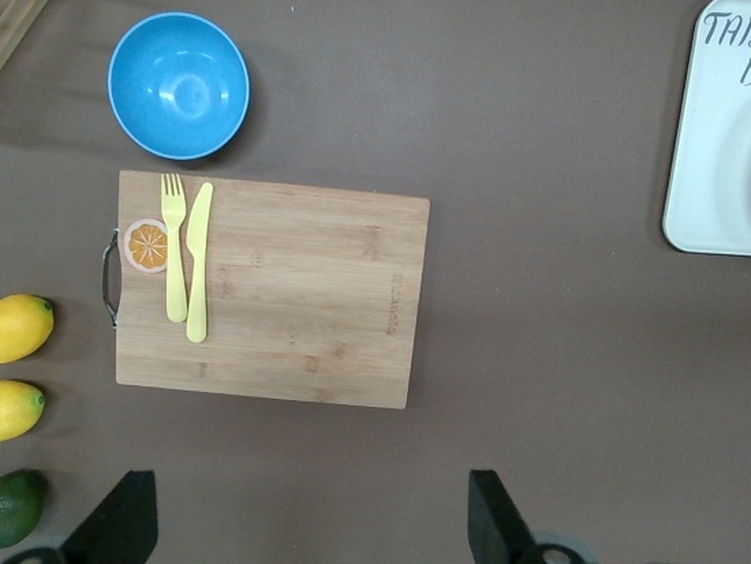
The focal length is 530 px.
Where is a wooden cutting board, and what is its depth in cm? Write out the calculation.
Position in the image: (303, 290)
Edges: (121, 276), (418, 304)
Span in pixels = √((418 − 121)² + (304 − 276)²) = 298 px
Physical span ≈ 32.5 cm
Depth = focal length × physical span / span in pixels = 530 × 32.5 / 298 = 57.8 cm
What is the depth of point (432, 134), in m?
0.56
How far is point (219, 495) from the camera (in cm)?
63.4
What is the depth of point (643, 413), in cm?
61.8
